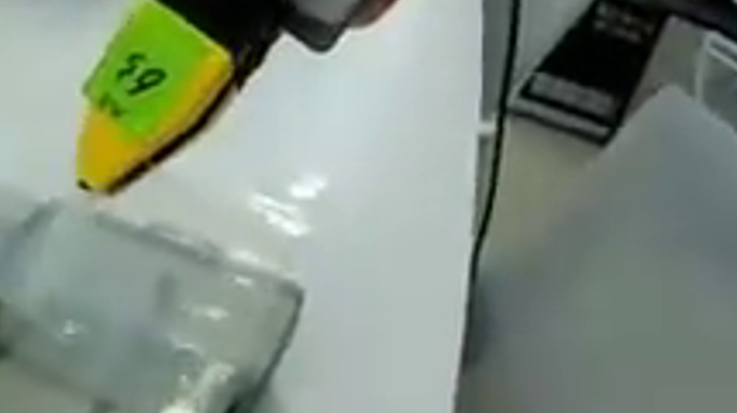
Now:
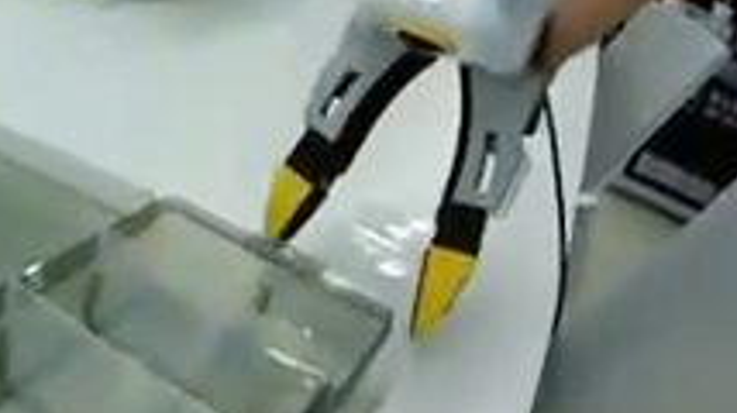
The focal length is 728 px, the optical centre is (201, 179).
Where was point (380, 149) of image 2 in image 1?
[262, 107]
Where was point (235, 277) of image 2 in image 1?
[137, 272]
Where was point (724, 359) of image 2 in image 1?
[652, 290]
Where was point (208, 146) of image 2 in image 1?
hidden
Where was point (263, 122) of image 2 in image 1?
hidden
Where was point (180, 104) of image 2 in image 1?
[60, 93]
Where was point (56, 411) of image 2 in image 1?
out of view
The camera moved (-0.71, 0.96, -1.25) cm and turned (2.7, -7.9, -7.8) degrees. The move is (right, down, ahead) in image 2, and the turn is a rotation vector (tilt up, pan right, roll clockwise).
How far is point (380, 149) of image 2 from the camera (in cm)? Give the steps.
Match in image 1: (262, 107)
Lens distortion: small
Without the rotation = (262, 107) rotated by (-2.7, 7.9, 7.8) degrees = (371, 156)
Parallax in x = 371 - 380 = -9 px, too small to triangulate
Depth by eye ≈ 56.3 cm
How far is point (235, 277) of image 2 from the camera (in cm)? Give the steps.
Match in image 1: (137, 272)
Lens distortion: small
Without the rotation = (137, 272) rotated by (-2.7, 7.9, 7.8) degrees = (223, 304)
Parallax in y = 304 - 277 = 27 px
Pixels from centre = 304 - 179 = 125 px
Depth = (focal length * move down - pixels from centre * move ahead) / parallax = (728 * 0.96 - 125 * (-1.25)) / 27 = (698.88 - (-156.25)) / 27 = 855.13 / 27 = 31.7 cm
